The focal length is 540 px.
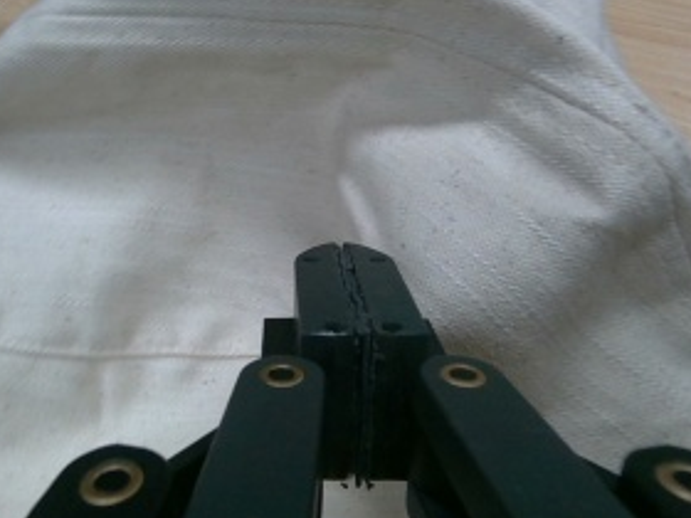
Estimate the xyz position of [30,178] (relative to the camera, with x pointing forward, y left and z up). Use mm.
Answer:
(137, 85, 22)

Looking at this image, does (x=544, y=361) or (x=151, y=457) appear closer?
(x=151, y=457)

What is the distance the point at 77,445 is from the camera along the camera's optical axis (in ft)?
0.378

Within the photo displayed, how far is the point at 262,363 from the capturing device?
7.3 centimetres

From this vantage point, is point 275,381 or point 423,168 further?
point 423,168

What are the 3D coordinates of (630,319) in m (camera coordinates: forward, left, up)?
(0.107, -0.054, -0.011)

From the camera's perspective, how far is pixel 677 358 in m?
0.108

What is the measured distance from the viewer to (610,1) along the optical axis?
29.6cm

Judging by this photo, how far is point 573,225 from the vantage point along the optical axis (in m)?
0.100

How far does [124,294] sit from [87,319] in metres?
0.011

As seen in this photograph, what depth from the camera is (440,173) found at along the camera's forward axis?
0.378 ft

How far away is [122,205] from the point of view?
0.446 ft

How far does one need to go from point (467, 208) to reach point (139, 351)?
8.4 cm

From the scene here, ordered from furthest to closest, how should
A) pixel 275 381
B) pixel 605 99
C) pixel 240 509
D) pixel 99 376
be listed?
pixel 99 376, pixel 605 99, pixel 275 381, pixel 240 509

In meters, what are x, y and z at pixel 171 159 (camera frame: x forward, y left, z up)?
(0.136, 0.045, 0.026)

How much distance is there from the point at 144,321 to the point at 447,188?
8.0cm

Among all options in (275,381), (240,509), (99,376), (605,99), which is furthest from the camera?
(99,376)

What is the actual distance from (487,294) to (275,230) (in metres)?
0.059

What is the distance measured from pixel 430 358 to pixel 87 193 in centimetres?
10.5

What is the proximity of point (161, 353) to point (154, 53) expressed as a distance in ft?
0.235

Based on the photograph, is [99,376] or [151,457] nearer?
[151,457]

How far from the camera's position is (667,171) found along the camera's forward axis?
100 millimetres

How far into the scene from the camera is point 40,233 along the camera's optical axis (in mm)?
130
